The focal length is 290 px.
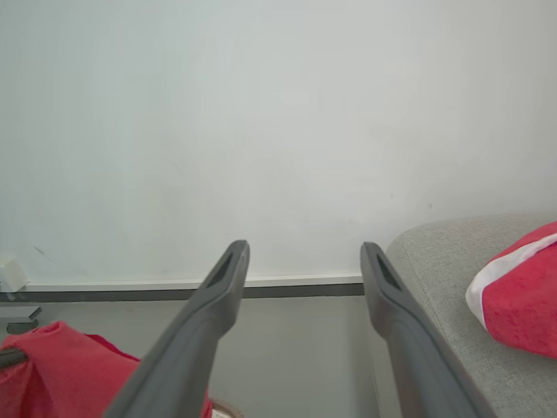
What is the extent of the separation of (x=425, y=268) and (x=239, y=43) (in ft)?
1.66

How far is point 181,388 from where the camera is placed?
60 mm

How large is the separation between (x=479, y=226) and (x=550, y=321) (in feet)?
0.71

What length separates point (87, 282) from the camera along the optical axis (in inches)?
33.63

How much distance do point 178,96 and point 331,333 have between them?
24.15 inches

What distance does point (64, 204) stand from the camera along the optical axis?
75.6cm

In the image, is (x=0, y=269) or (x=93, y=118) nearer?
(x=93, y=118)

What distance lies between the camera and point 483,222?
1.154ft

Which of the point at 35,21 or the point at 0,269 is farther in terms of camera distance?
the point at 0,269

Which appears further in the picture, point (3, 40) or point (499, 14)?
point (3, 40)

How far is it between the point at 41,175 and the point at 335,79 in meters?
0.72

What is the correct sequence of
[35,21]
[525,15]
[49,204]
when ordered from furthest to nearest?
[49,204], [35,21], [525,15]

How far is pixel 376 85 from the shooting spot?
1.762 feet

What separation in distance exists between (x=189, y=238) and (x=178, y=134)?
0.26 metres

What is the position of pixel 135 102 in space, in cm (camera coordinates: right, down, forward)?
(-29.3, -21.8, 62.5)

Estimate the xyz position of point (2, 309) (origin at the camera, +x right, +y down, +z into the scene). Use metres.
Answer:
(-0.747, 0.270, 0.783)

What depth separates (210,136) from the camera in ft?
2.06

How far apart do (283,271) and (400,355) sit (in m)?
0.69

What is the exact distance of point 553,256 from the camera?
0.18 meters

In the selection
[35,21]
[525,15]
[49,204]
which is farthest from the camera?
[49,204]

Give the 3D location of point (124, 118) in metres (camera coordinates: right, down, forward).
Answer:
(-0.325, -0.190, 0.643)

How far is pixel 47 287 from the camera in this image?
87.3 centimetres

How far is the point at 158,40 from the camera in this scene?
57.2cm
